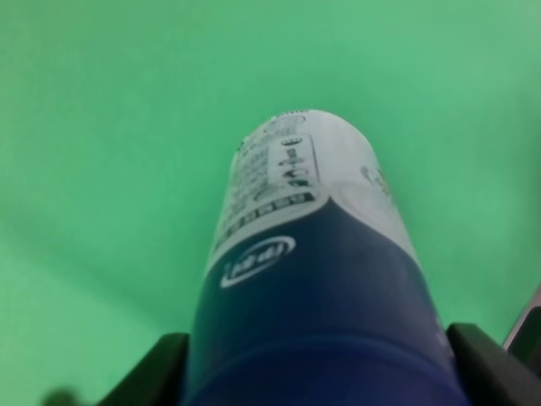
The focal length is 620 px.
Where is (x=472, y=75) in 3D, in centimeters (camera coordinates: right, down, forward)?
(17.0, -10.7, 52.8)

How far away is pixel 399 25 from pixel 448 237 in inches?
6.81

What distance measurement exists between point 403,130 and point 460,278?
12.2 centimetres

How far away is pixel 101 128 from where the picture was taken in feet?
1.251

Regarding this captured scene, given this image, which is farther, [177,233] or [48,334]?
[177,233]

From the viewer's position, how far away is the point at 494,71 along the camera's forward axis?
0.540 metres

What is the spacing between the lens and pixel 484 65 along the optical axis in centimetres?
53.6

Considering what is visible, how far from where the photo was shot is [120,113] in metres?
0.388

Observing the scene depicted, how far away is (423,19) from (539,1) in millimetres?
146

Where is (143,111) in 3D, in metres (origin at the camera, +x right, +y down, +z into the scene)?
(-0.079, -0.057, 0.394)

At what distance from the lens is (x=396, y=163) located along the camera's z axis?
0.475 m

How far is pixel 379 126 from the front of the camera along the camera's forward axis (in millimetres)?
476

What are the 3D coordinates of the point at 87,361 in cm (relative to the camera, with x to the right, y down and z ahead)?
(-10.3, 8.9, 35.5)

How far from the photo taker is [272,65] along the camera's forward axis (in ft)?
1.452

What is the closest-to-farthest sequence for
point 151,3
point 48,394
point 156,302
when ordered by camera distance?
point 48,394 < point 156,302 < point 151,3

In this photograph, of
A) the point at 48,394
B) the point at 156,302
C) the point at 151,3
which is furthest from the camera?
the point at 151,3

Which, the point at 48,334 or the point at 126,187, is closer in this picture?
the point at 48,334

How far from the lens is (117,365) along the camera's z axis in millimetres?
362

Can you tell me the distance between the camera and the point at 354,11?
483 mm

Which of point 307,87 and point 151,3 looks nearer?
point 151,3

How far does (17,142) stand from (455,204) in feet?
1.036

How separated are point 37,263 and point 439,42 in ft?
1.166

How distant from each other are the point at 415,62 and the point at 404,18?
1.44 inches
